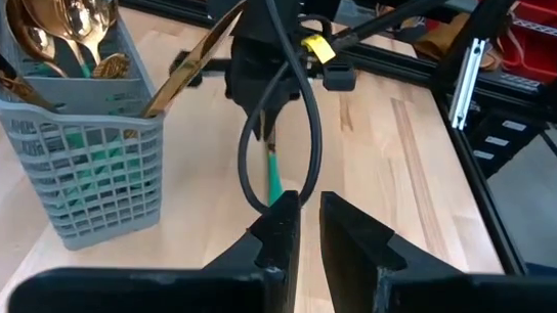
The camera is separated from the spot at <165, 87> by 20.4cm.
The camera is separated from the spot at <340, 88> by 31.9cm.
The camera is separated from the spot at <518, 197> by 158.8cm.
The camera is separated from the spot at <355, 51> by 61.7cm.
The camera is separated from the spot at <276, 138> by 43.1cm.
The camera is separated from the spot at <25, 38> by 26.1cm.
